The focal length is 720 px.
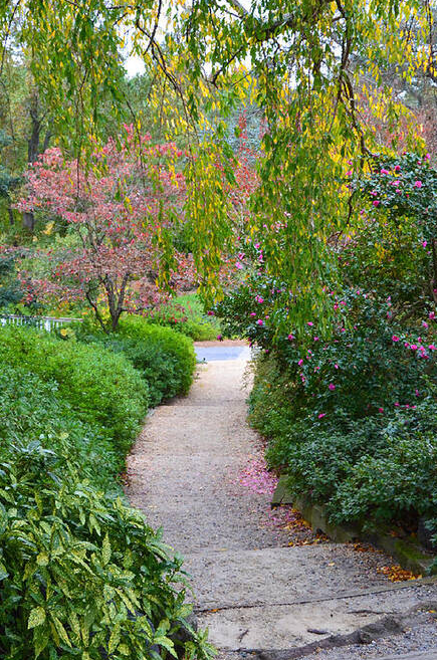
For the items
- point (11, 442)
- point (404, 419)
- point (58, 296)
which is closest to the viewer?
point (11, 442)

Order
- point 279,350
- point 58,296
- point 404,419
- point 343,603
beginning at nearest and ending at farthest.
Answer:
1. point 343,603
2. point 404,419
3. point 279,350
4. point 58,296

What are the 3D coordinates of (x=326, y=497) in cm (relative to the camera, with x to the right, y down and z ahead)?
(86, 133, 579)

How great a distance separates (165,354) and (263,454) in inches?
163

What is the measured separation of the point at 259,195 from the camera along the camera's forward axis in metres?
4.21

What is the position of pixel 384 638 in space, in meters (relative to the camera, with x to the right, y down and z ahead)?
(0.66, 1.23, 2.95)

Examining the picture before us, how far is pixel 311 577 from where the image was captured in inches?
174

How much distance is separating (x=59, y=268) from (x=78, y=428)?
24.2ft

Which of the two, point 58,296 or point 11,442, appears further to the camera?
point 58,296

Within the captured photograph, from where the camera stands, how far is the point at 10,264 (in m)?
9.55

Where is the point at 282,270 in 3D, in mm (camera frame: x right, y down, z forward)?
(384, -354, 4319)

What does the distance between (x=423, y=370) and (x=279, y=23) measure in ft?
9.98

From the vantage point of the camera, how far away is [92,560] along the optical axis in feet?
8.05

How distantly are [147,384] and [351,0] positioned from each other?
743 centimetres

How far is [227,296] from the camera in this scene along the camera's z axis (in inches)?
300

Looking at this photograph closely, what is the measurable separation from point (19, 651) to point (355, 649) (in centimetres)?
134

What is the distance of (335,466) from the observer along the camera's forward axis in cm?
554

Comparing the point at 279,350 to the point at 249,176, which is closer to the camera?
the point at 279,350

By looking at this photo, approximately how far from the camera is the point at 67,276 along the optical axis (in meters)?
12.3

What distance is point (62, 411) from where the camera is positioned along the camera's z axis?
5161 mm

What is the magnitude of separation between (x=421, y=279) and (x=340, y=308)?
85 cm

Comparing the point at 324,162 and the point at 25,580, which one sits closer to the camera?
the point at 25,580

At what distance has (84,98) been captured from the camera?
14.9 ft
